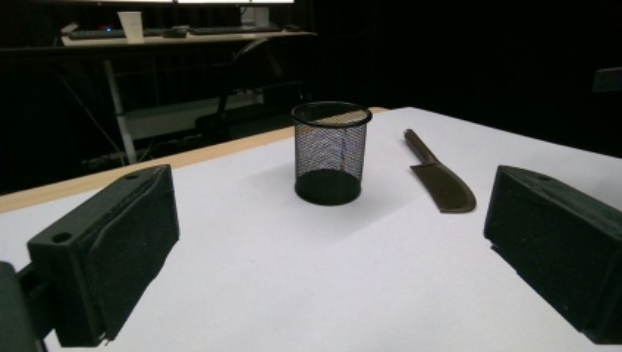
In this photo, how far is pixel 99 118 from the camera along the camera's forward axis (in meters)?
1.635

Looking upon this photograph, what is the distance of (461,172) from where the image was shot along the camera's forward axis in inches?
17.76

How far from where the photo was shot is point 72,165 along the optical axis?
57.36 inches

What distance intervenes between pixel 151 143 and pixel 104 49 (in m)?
1.059

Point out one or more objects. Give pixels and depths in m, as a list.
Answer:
- cup (329,153): 0.341 m

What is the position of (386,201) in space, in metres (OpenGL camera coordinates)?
(0.090, -0.031, -0.381)

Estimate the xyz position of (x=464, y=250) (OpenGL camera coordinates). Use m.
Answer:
(0.147, -0.071, -0.305)

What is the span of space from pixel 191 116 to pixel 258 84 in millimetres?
740

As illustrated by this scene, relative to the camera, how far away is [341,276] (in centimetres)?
27.3

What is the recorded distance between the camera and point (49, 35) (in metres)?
1.339

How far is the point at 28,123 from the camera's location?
4.406ft

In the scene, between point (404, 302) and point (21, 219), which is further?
point (21, 219)

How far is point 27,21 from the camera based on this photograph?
4.289 feet

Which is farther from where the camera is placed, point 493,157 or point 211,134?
point 211,134

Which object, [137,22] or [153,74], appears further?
[153,74]

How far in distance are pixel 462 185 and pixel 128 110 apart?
5.579ft

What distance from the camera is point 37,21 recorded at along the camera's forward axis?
1321 mm

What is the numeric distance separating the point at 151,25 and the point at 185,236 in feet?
5.558
